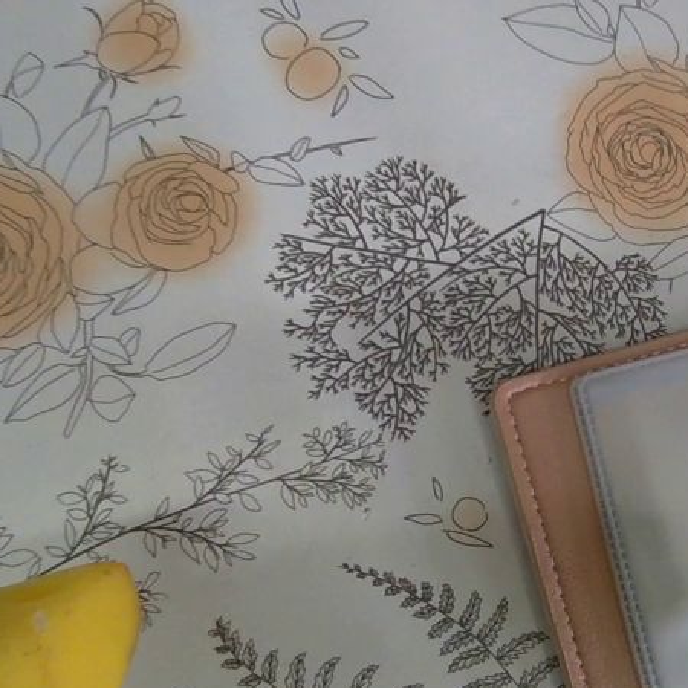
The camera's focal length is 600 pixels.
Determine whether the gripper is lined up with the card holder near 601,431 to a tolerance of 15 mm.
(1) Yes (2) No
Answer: (2)
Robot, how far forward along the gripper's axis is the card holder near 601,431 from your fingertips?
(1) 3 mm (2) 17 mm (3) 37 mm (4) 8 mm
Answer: (3)
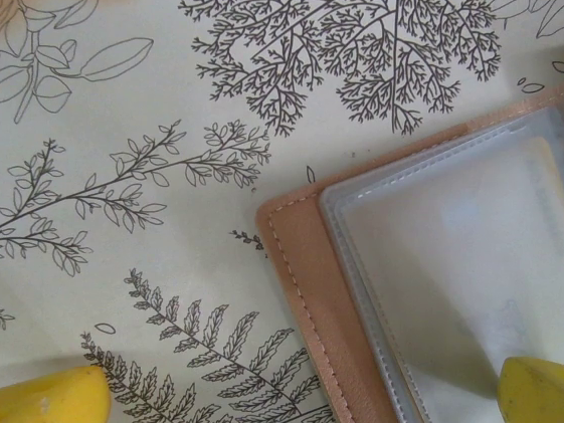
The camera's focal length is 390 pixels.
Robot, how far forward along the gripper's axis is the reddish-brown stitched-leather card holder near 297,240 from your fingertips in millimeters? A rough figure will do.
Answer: 21 mm
